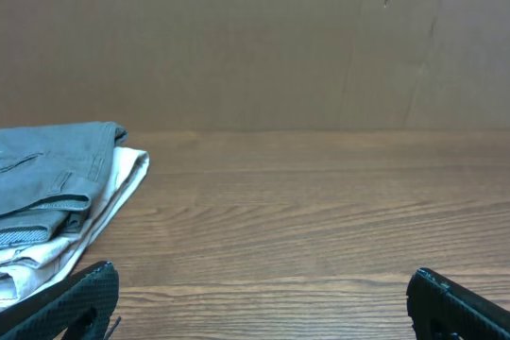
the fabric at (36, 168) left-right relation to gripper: left
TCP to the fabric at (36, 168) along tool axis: 21.7 centimeters
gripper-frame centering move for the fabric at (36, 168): left: 24.1 centimeters; down: 6.6 centimeters
